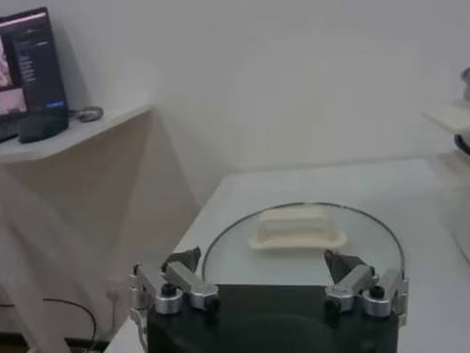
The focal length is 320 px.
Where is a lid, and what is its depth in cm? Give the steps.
Location: (268, 249)
Edge pixels: (212, 244), (399, 244)
Size in pixels = 399 - 212 = 187 px
Actual size ≈ 28.2 cm
Distance = focal length · actual size / size in pixels = 320 · 28.2 / 187 = 48.3 cm
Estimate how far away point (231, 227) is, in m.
0.558
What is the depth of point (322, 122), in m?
0.702
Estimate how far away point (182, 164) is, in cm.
82.3
